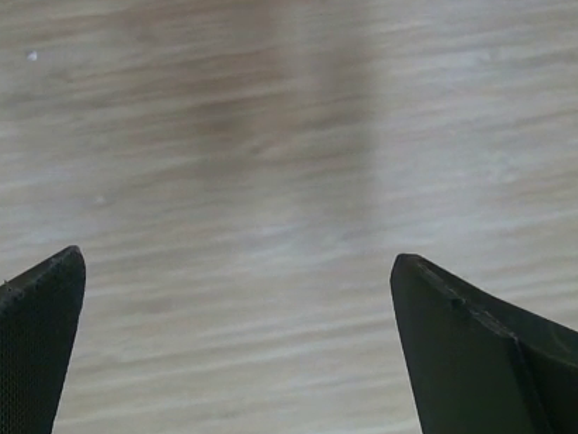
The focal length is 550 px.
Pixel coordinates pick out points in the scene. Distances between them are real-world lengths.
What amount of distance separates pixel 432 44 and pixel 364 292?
109mm

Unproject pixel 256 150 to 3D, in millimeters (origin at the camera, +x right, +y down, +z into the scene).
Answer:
(-13, -27, 225)

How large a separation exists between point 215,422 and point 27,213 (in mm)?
129

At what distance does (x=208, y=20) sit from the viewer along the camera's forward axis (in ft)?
0.681

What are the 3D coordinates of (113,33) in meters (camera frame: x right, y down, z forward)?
(-0.067, -0.070, 0.205)

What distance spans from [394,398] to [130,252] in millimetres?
142

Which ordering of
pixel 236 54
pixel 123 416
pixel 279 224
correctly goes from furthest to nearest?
1. pixel 123 416
2. pixel 279 224
3. pixel 236 54

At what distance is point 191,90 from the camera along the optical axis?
215mm

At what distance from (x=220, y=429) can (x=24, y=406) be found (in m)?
0.171

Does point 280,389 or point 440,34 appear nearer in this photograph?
point 440,34

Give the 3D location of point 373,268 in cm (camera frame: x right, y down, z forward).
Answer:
(3.7, 2.2, 24.7)

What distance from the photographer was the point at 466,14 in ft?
0.714

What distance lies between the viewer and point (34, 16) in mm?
200

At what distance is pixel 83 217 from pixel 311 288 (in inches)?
4.03

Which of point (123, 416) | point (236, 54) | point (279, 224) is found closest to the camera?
point (236, 54)

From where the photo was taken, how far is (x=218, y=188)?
0.228 m

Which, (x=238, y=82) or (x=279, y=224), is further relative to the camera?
(x=279, y=224)

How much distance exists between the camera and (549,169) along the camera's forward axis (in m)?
0.241

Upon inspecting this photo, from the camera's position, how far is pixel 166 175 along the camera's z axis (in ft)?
0.736

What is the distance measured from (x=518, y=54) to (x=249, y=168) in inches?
4.62

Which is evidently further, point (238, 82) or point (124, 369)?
point (124, 369)

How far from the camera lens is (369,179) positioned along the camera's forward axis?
0.234 m

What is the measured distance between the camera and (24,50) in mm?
203
